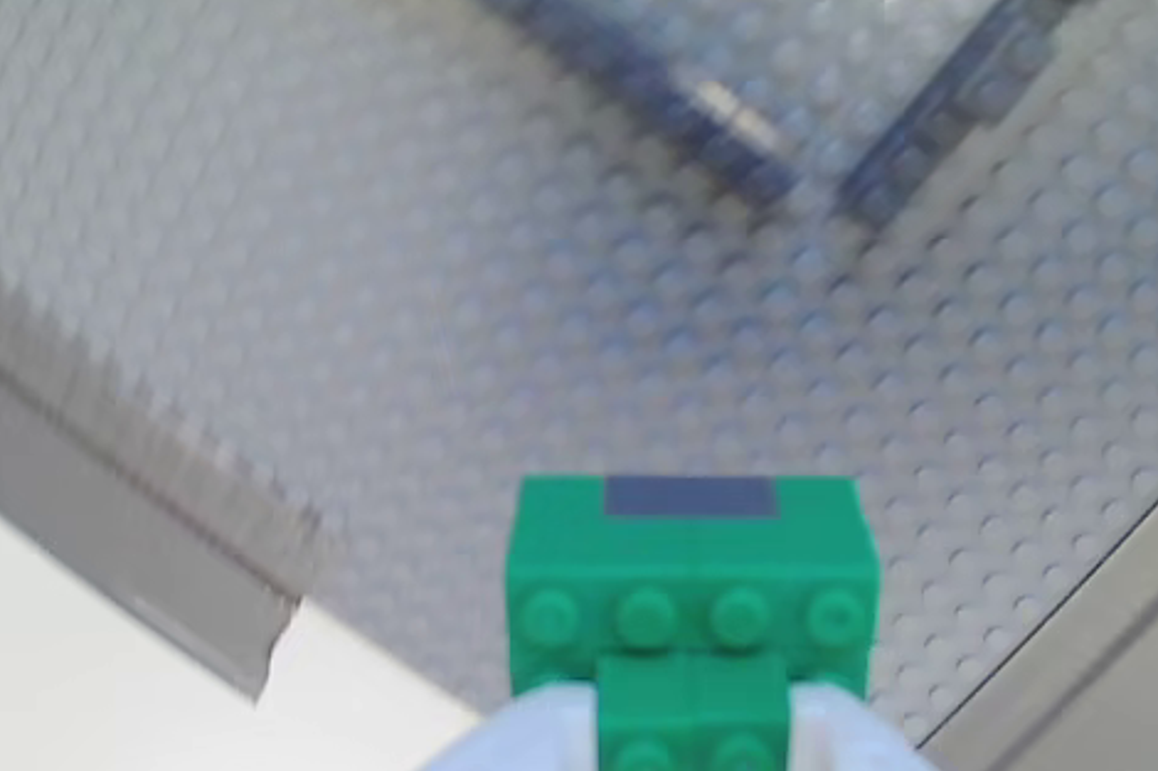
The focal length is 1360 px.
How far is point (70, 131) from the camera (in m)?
0.220
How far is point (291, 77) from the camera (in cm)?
21.1
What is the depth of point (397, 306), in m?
0.230
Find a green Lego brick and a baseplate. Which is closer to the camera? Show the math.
Green Lego brick: at (696, 725), depth ≈ 11.2 cm
Baseplate: at (262, 156), depth ≈ 21.9 cm
Comparison: 11.2 < 21.9
Answer: green Lego brick
